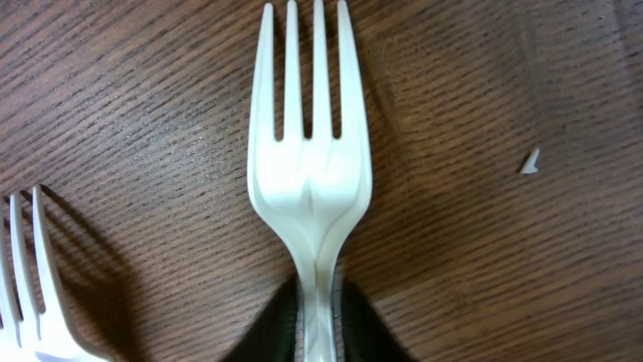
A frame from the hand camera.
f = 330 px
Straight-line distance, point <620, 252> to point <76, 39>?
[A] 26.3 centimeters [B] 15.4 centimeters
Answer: [B] 15.4 centimeters
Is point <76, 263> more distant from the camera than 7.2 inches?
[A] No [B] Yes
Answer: [A] No
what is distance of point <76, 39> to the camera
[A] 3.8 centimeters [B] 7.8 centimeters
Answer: [B] 7.8 centimeters
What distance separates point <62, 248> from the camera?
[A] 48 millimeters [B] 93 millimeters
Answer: [B] 93 millimeters
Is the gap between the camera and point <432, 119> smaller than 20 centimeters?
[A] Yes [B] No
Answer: [A] Yes
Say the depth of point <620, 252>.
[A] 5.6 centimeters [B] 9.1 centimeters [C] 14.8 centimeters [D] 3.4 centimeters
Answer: [B] 9.1 centimeters
